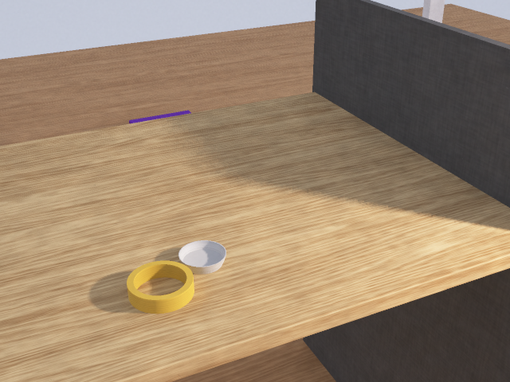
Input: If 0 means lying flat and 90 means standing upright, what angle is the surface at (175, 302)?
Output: 90 degrees
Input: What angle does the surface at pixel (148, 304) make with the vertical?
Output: 0 degrees
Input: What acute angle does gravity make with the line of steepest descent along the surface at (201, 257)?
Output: 90 degrees
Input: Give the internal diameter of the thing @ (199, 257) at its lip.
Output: 7 centimetres
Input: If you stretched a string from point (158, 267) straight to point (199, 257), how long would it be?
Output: 7 centimetres
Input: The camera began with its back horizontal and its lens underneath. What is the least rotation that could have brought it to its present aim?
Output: 62 degrees
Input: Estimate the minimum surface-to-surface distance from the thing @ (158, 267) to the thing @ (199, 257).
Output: 1 centimetre
